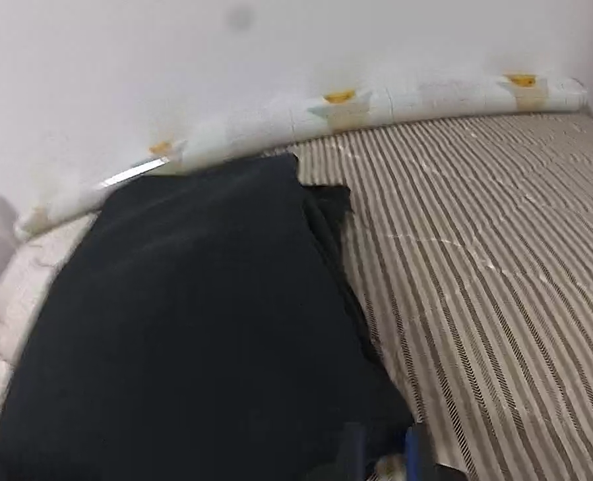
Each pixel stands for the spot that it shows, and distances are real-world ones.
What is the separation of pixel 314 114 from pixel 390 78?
11.8cm

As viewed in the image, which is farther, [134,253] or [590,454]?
[134,253]

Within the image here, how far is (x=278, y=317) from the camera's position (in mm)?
186

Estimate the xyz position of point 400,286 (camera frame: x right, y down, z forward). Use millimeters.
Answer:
(71, 31, 273)

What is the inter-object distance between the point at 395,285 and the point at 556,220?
0.156 m

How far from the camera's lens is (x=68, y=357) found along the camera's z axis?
0.212 m

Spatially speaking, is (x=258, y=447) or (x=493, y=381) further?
(x=493, y=381)

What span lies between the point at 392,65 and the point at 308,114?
13.2 centimetres

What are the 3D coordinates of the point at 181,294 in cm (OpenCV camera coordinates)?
(-6.3, 2.6, 21.4)

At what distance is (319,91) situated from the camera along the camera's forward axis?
0.526 metres

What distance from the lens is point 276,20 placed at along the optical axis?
0.475m

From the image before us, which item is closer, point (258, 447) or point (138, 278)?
point (258, 447)

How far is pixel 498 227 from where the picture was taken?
0.987ft

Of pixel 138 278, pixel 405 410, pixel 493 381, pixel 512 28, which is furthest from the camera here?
pixel 512 28

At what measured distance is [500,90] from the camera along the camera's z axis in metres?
0.472

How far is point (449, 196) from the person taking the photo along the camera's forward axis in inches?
13.84

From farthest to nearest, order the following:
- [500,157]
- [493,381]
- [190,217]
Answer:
[500,157], [190,217], [493,381]

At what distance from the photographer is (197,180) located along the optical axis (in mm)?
348

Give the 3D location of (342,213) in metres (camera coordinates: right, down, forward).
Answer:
(0.039, -0.024, 0.350)

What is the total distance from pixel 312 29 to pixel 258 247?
37.7 centimetres

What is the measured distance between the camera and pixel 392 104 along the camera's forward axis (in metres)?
0.487

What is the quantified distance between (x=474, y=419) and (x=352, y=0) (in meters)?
0.491

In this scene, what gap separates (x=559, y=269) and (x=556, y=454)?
0.478 feet
